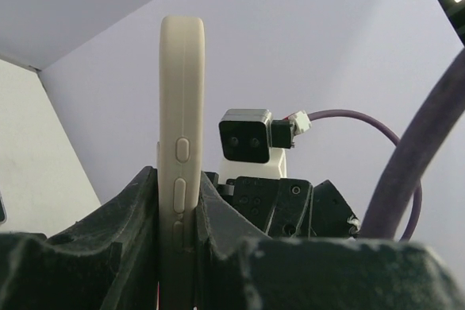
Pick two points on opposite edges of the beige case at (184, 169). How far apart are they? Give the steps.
Physical span ≈ 1.2 cm
Endpoints: (158, 169), (200, 169)
Span in the image = 200 − 158 = 42 px
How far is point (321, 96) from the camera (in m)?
0.796
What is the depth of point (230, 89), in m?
0.828
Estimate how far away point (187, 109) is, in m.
0.092
